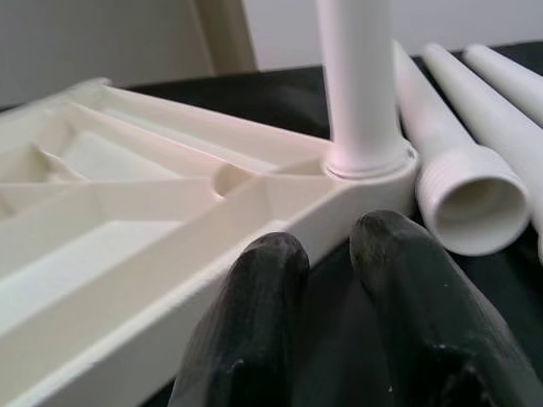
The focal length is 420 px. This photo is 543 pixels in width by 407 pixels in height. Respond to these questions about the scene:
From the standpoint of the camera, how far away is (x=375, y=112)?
0.168 metres

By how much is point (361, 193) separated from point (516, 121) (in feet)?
0.359

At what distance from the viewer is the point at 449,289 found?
0.064 m

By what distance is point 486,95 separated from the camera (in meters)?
0.266

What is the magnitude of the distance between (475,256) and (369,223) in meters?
0.093

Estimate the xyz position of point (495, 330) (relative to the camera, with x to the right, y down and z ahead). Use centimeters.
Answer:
(3.3, 1.9, 6.1)

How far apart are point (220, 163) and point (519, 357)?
188mm

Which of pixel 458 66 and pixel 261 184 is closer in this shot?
pixel 261 184

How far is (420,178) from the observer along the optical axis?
0.592 ft

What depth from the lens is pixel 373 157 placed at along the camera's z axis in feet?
0.576

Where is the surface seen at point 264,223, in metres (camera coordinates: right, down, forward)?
(-0.003, 0.009, 0.204)

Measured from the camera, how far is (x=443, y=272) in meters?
0.067

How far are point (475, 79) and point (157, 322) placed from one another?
28.0cm

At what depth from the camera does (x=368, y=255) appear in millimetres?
84

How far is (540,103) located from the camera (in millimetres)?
242

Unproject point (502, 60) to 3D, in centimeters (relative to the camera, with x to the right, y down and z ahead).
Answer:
(18.9, -11.7, 33.5)

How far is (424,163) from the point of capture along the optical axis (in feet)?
0.606

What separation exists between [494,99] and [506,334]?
23.6 cm

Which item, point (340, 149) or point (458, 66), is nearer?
point (340, 149)

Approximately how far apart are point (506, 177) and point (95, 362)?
0.150 metres
